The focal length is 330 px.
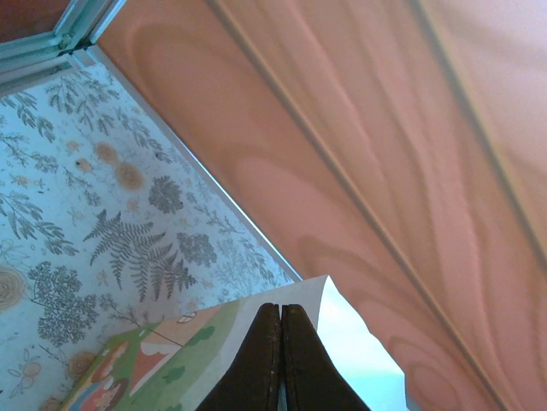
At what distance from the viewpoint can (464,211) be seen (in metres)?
0.526

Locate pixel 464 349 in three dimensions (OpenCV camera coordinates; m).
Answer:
(0.410, 0.311, 0.709)

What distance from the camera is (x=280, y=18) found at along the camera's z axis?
433mm

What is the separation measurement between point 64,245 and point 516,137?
1.868 ft

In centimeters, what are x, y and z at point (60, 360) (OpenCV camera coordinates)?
(-20.0, 14.6, 30.8)

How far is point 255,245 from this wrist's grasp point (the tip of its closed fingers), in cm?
50.2

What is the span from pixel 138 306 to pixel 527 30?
0.545m

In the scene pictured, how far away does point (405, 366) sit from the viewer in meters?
0.798

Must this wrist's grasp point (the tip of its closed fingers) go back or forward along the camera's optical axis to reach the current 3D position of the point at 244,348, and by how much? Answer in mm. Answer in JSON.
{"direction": "back", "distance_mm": 28}

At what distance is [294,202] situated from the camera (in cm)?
59.9

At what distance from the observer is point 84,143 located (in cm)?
41.3

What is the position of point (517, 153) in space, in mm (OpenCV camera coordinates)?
(334, -70, 452)

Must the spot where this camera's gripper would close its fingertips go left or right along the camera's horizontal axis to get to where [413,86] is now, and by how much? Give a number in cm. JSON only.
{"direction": "right", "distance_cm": 18.3}

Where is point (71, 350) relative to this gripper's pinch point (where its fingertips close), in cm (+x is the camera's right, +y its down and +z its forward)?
(-19.7, 10.7, 22.2)

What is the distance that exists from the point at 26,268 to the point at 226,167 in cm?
34.1

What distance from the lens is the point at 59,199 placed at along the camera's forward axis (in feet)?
1.191

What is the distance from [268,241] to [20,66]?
0.461 metres

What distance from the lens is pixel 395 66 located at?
0.432m

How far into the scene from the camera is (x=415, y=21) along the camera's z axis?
0.397 meters

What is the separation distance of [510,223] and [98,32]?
69.8cm

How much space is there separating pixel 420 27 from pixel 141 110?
15.83 inches

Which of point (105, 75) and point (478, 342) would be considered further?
point (478, 342)

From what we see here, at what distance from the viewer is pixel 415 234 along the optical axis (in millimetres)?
575

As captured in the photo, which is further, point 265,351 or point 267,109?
point 267,109

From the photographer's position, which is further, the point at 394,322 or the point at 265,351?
the point at 394,322

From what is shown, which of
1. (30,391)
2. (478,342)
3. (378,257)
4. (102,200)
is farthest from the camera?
(478,342)

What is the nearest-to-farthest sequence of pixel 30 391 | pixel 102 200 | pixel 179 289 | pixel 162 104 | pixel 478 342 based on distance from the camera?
pixel 30 391
pixel 102 200
pixel 179 289
pixel 162 104
pixel 478 342
